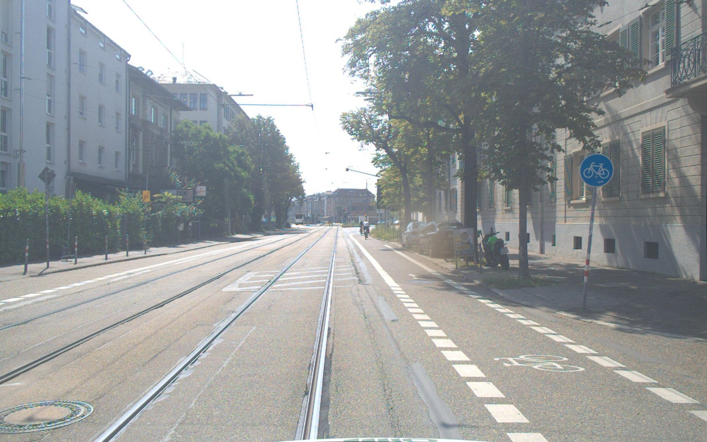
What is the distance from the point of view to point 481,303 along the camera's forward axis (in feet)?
39.4

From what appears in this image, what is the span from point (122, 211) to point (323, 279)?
2022cm

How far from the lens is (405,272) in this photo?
60.3 ft

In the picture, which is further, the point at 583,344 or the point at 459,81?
the point at 459,81

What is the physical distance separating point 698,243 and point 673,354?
839 centimetres

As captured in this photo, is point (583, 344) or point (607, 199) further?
point (607, 199)

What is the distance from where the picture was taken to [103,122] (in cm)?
4330

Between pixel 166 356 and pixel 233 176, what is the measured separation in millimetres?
47414

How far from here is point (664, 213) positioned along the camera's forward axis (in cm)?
1609

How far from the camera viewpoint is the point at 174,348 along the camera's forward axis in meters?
7.19

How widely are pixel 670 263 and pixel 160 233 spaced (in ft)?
97.9

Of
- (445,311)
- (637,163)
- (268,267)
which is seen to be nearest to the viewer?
(445,311)

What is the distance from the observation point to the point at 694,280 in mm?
14308

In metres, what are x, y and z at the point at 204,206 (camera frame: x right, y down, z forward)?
(-13.19, -0.90, 50.81)

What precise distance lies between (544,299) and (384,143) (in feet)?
84.6

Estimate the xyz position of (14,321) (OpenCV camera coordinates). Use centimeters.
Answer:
(-529, 152, 913)

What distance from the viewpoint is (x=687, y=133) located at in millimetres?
15023

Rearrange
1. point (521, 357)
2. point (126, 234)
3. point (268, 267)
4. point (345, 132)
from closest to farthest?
point (521, 357)
point (268, 267)
point (126, 234)
point (345, 132)

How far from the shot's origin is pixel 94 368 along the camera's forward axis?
6.22 metres

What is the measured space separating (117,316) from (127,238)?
17.5m

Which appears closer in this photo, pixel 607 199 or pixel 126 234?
pixel 607 199

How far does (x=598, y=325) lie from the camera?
10.1m

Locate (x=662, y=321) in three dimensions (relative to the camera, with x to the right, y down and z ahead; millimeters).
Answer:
(5154, 1683, 10096)
